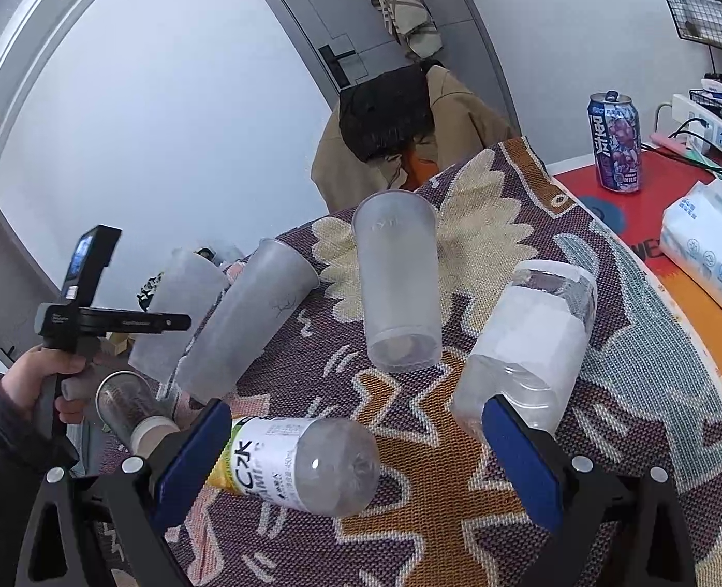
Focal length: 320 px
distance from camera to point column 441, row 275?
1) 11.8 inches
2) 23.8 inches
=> 1) 11.8 inches
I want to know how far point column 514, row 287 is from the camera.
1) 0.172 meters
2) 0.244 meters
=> 1) 0.172 meters
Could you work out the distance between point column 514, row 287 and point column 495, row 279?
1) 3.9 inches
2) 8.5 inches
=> 1) 3.9 inches
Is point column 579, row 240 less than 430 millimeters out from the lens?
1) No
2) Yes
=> 2) Yes
